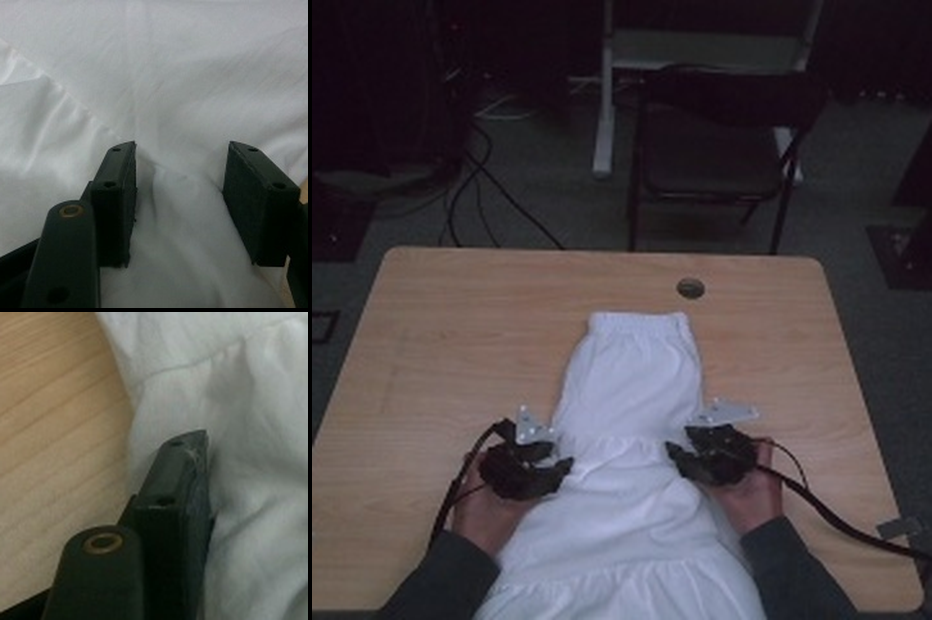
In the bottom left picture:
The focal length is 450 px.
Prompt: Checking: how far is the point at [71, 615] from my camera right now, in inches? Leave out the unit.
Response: 2.4

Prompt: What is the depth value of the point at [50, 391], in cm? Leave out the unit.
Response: 13.1

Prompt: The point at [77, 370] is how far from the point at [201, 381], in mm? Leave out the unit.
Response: 35

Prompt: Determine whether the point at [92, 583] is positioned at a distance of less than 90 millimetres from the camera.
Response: yes

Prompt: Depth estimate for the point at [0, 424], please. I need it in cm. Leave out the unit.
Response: 12.8

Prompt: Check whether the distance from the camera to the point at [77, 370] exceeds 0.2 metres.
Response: no

